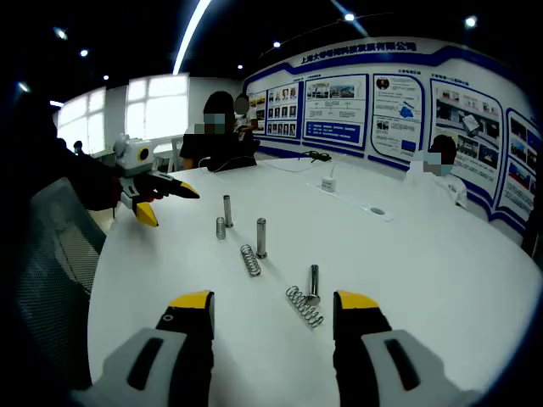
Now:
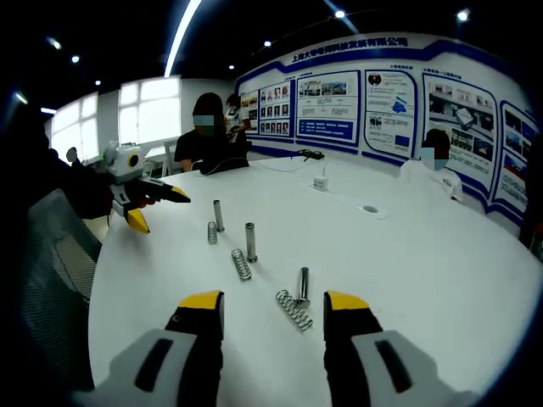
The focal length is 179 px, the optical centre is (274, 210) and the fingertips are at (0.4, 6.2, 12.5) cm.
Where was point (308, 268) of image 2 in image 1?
[318, 266]
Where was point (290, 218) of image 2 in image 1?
[298, 217]
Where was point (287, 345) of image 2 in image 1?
[296, 342]
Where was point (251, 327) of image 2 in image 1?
[260, 323]
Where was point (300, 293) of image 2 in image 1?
[310, 290]
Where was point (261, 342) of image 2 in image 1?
[270, 339]
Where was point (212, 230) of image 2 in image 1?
[221, 225]
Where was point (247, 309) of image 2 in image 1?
[256, 305]
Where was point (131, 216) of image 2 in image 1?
[140, 209]
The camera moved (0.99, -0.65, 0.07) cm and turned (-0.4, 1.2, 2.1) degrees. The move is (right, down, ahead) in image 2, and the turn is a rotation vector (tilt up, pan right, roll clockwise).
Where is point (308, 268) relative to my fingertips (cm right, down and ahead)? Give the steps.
In image 1: (318, 266)
Lens distortion: small
With the camera's turn undone = (318, 266) rotated by (0.4, -1.2, -2.1) degrees = (316, 263)
Parallax in x = 316 - 308 = 8 px, too small to triangulate
Estimated depth ≈ 23.3 cm
Right of the camera ≈ 4.7 cm
Down from the camera ≈ 8.0 cm
From the fingertips = (right, down, depth) - fingertips = (4.7, 8.0, 23.3) - (0.4, 6.2, 12.5) = (4.3, 1.8, 10.8) cm
Would closing now pinch that exact spot? no
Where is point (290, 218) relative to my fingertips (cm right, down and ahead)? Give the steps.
In image 1: (298, 217)
Lens distortion: small
With the camera's turn undone = (298, 217) rotated by (0.4, -1.2, -2.1) degrees = (294, 215)
Parallax in x = 294 - 290 = 4 px, too small to triangulate
Estimated depth ≈ 36.4 cm
Right of the camera = (x - centre x) · depth / focal length = (290 - 274) · 36.4 / 179 = 3.3 cm
Down from the camera = (y - centre y) · depth / focal length = (218 - 210) · 36.4 / 179 = 1.6 cm
From the fingertips = (right, down, depth) - fingertips = (3.3, 1.6, 36.4) - (0.4, 6.2, 12.5) = (2.9, -4.6, 23.9) cm
Would closing now pinch that exact spot? no
